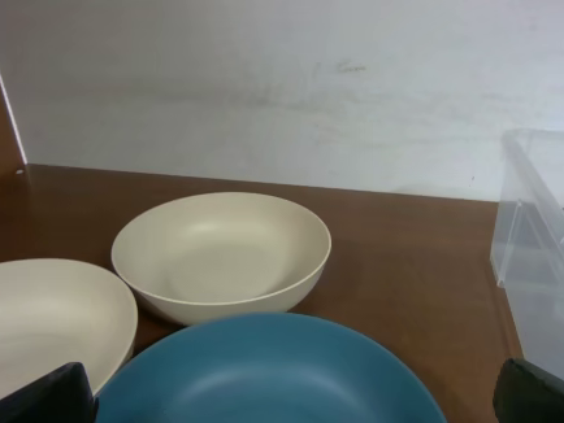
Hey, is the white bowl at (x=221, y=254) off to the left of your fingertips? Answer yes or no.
yes
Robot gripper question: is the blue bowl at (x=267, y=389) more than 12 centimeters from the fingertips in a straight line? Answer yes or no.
yes
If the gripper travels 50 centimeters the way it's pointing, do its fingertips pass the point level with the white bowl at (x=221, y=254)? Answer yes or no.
yes
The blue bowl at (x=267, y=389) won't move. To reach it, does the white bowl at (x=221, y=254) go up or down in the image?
down
